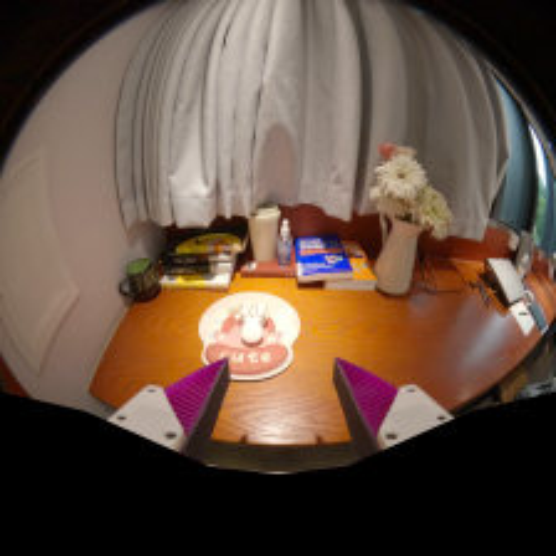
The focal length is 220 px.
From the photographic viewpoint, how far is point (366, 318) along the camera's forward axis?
1.612 feet

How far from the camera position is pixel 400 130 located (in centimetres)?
40.5

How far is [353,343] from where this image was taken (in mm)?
435

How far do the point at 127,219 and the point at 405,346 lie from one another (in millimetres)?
771

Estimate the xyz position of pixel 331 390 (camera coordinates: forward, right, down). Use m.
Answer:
(0.350, 0.097, 0.207)

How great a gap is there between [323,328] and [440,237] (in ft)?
1.134

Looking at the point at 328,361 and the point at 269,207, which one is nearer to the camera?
the point at 328,361

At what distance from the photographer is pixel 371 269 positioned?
1.943ft

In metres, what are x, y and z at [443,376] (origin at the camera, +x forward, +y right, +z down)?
(0.334, 0.366, 0.219)

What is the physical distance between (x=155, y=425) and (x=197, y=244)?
0.593 meters

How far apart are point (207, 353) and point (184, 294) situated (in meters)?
0.227

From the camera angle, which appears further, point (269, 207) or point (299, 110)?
point (269, 207)

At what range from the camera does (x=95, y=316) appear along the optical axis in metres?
0.370

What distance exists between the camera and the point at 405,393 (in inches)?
3.44

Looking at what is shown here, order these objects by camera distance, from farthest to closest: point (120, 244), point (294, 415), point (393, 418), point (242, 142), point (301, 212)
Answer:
1. point (301, 212)
2. point (120, 244)
3. point (242, 142)
4. point (294, 415)
5. point (393, 418)

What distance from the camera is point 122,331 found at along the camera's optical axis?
0.441m

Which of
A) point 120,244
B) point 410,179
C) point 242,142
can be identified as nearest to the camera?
point 410,179

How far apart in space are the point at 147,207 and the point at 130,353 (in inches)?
15.11

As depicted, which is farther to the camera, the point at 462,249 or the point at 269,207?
the point at 462,249

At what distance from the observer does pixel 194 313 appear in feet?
1.653

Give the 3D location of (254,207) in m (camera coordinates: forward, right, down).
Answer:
(0.530, -0.061, -0.178)

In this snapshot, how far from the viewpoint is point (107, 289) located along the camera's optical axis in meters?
0.425

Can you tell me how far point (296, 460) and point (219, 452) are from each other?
365 mm
